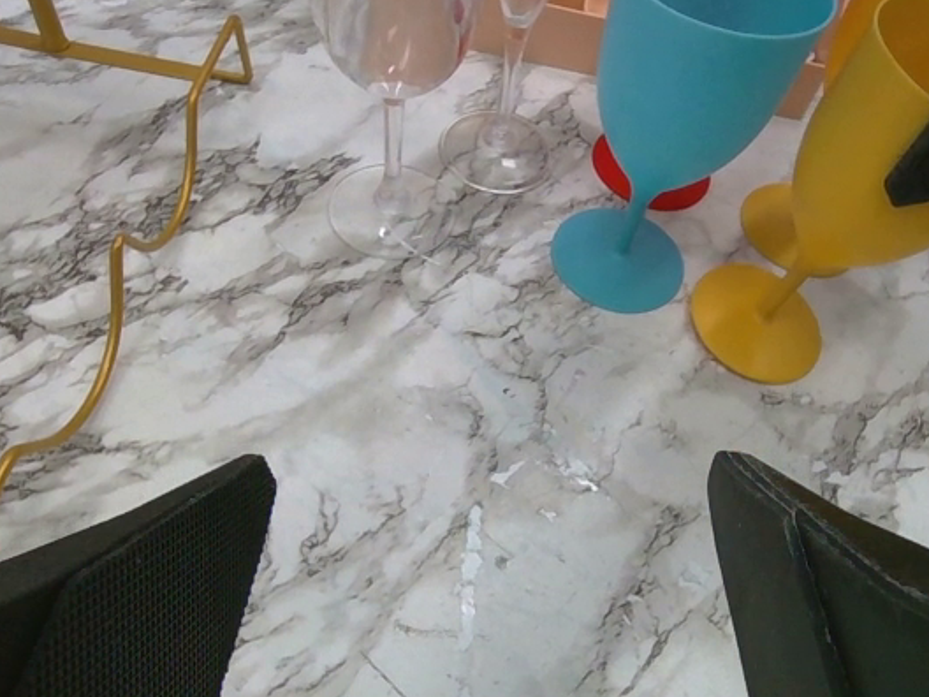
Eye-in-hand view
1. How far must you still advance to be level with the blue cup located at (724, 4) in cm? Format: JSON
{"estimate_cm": 25}
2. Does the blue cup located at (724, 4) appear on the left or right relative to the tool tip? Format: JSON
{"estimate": "right"}
